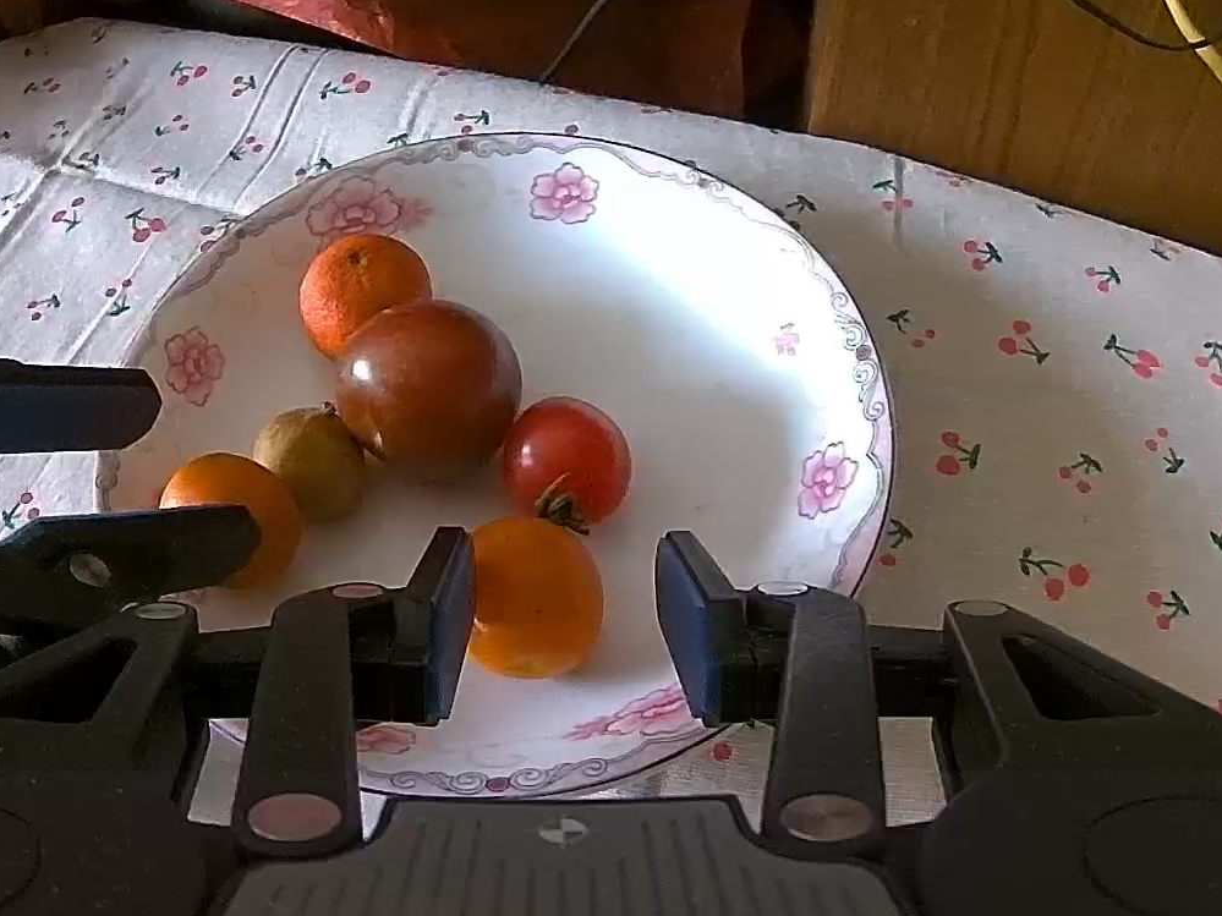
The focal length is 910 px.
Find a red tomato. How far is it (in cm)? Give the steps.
Position in the image: (565, 460)
Edges: (504, 441), (629, 481)
Apparent size = √((629 − 504)² + (481 − 441)²) = 131 px
Real size ≈ 2.9 cm
Distance = focal length × real size ÷ apparent size = 910 × 2.9 ÷ 131 = 20.1 cm
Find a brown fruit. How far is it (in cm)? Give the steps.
Position in the image: (429, 383)
Edges: (347, 346), (507, 426)
Apparent size = √((507 − 347)² + (426 − 346)²) = 179 px
Real size ≈ 4.0 cm
Distance = focal length × real size ÷ apparent size = 910 × 4.0 ÷ 179 = 20.3 cm
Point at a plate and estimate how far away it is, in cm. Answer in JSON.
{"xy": [655, 294], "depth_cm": 24.3}
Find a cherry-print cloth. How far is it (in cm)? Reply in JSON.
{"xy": [1116, 416], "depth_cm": 21.5}
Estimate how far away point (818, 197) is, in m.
0.263
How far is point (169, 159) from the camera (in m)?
0.306
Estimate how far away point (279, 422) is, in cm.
20.2
